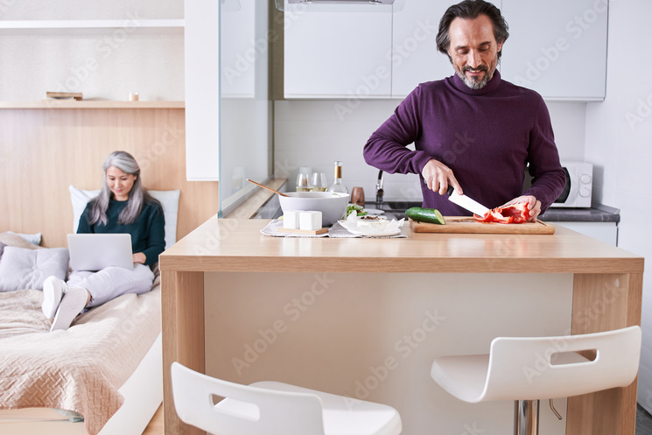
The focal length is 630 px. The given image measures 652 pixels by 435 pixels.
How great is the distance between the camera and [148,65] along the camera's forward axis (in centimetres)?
359

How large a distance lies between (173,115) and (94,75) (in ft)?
1.65

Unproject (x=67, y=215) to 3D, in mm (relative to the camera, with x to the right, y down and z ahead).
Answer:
(-1488, -10, 3647)

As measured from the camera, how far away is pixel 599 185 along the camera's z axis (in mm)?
3357

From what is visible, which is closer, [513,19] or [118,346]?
[118,346]

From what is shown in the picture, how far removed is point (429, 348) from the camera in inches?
65.2

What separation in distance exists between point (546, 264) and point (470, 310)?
1.13 ft

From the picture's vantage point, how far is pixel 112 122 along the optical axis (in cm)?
362

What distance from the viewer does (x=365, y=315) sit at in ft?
5.40

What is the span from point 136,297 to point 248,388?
6.92ft

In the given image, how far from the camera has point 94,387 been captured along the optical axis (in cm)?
207

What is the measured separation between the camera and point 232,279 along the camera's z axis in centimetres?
163

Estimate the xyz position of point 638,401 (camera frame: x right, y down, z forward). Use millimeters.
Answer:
(1416, 832, 2884)

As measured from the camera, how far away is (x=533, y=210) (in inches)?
67.4

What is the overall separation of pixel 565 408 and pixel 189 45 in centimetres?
248

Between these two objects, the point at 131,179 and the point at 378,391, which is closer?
the point at 378,391

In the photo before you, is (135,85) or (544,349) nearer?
(544,349)

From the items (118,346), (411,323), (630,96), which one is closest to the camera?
(411,323)

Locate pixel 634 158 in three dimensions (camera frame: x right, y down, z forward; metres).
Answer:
(1.43, -0.27, 2.94)

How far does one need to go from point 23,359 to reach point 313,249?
49.6 inches

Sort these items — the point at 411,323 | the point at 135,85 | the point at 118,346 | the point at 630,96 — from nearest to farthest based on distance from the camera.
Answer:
the point at 411,323 → the point at 118,346 → the point at 630,96 → the point at 135,85

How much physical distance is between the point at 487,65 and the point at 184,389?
1.44 m

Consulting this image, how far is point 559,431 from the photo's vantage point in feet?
5.52
